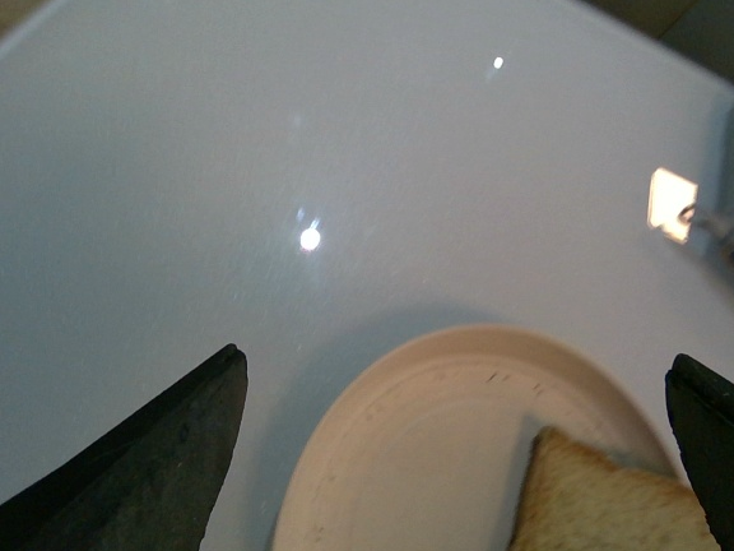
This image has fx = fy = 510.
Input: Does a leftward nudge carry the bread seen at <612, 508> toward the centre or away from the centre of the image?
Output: toward the centre
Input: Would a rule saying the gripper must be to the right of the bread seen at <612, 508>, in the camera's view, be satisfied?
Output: no
